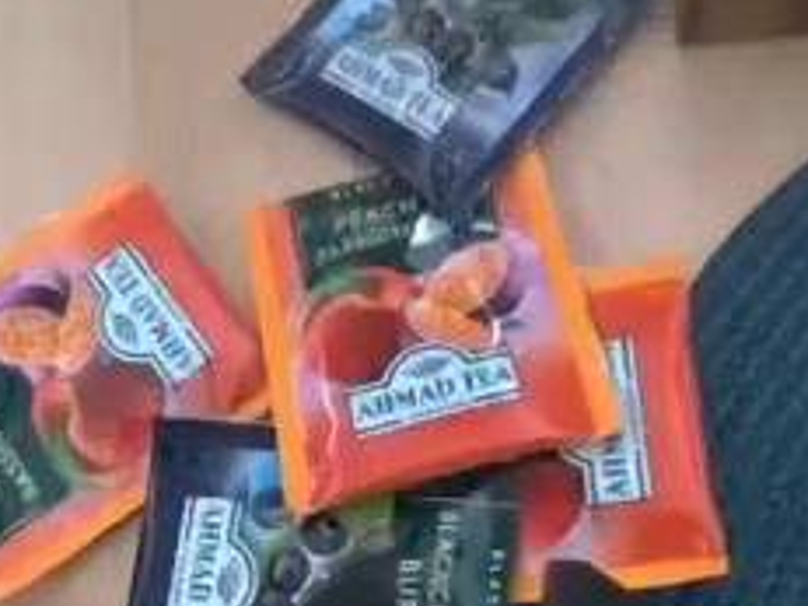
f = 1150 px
Question: A caption banner slides in from one edge of the photo. From which edge, bottom or top, must it come to cover the orange sachet located at (424, 327) before the dark blackcurrant sachet located at (239, 558)?
Answer: top

Question: A caption banner slides in from one edge of the photo. From which edge, bottom or top, must it come to cover the dark blackcurrant sachet located at (239, 558) before the orange sachet located at (424, 327)?
Answer: bottom

Question: If you numbered the orange sachet located at (424, 327) and the dark blackcurrant sachet located at (239, 558) from right to left, which would get number 1: the orange sachet located at (424, 327) or the dark blackcurrant sachet located at (239, 558)?
Answer: the orange sachet

Question: If the camera image is displayed rotated a half-turn, which side, right or left, would the dark blackcurrant sachet located at (239, 558) be on relative to the orange sachet located at (424, 327)?
Answer: right

